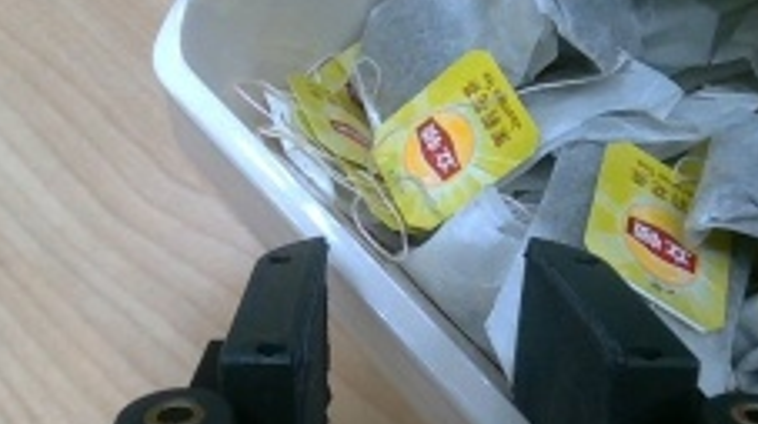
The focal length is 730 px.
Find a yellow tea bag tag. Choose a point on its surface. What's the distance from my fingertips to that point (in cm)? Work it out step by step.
Where the fingertips would meet: pixel (410, 312), depth ≈ 11.2 cm
Yellow tea bag tag: pixel (455, 141), depth ≈ 16.1 cm
Forward = object depth − fingertip depth = 16.1 − 11.2 = 4.9 cm
Right of the fingertips ≈ 1.4 cm
Down from the fingertips ≈ -3.5 cm
Total distance = √(forward² + right² + down²) = √(4.9² + 1.4² + (-3.5)²) = 6.2 cm
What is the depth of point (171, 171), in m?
0.199
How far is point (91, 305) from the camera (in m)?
0.174
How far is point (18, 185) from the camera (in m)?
0.193
